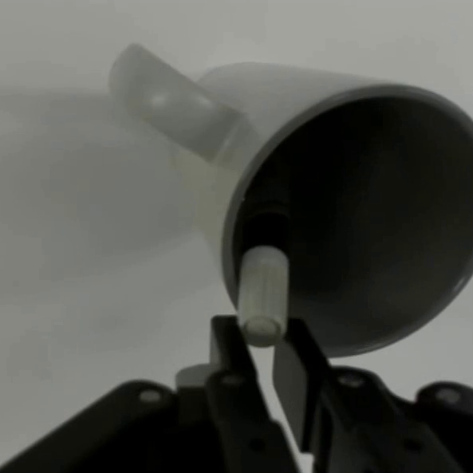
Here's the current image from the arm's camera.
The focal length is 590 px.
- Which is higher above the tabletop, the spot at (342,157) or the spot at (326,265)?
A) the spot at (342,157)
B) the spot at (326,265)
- B
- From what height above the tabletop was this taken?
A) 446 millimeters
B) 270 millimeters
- B
